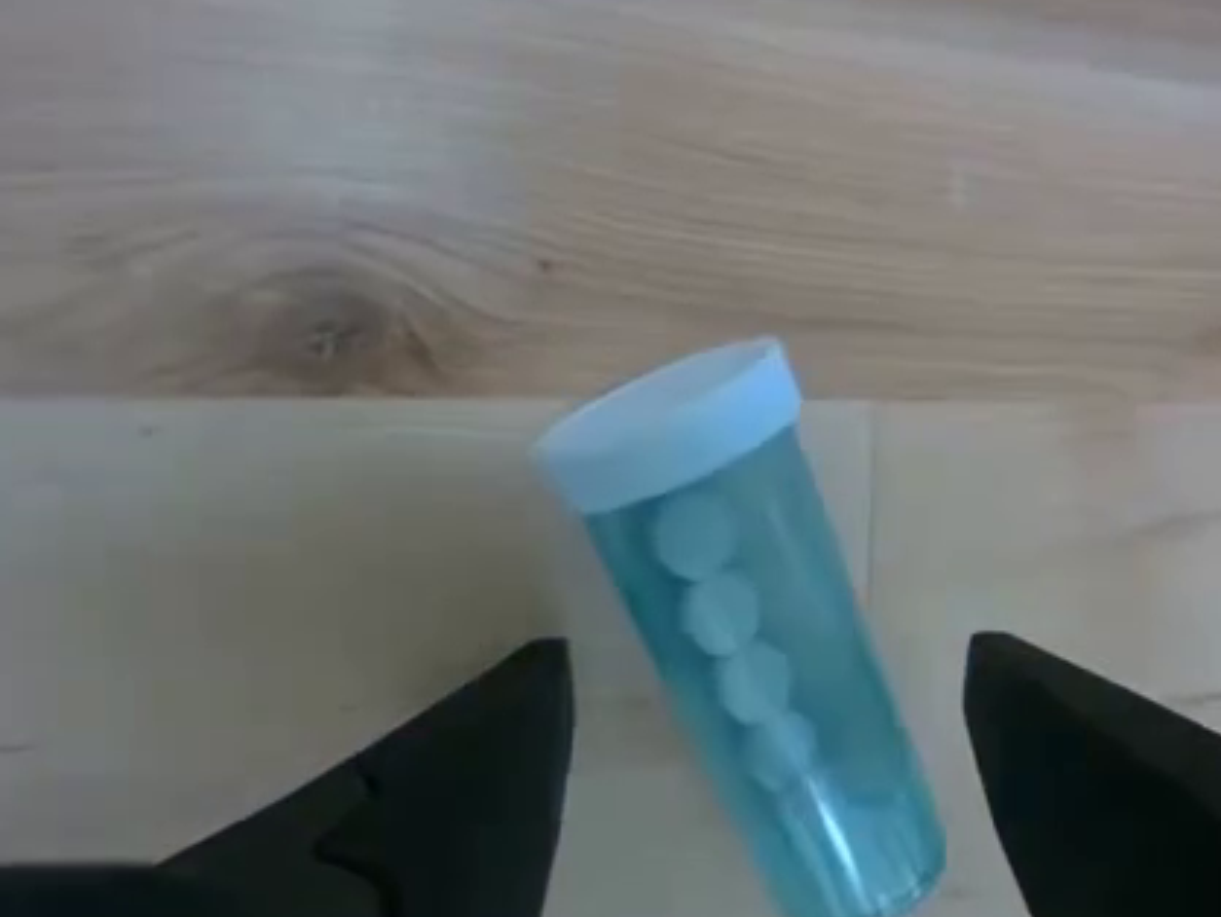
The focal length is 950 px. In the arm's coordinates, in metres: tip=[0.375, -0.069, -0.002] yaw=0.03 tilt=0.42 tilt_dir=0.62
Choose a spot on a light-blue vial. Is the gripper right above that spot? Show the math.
Light-blue vial: pixel (676, 462)
Spot straight below the gripper: (763, 679)
Gap right in the picture ≈ -0.013 m
Gap up in the picture ≈ 0.025 m
Picture right, in the arm's axes = (cos(yaw), sin(yaw)) = (cos(0.03), sin(0.03)) = (1.000, 0.030)
Picture up, in the arm's axes = (-sin(yaw), cos(yaw)) = (-0.030, 1.000)
Move = gap right × picture right + gap up × picture up = -0.013 × (1.000, 0.030) + 0.025 × (-0.030, 1.000) = (-0.014, 0.025) m
Target = tip + move = (0.375, -0.069) + (-0.014, 0.025) = (0.361, -0.044) m
Length of the move = √((-0.014)² + 0.025²) = 0.029 m
Lined up (within 0.02 m)? 0.029 ≥ 0.02, so no
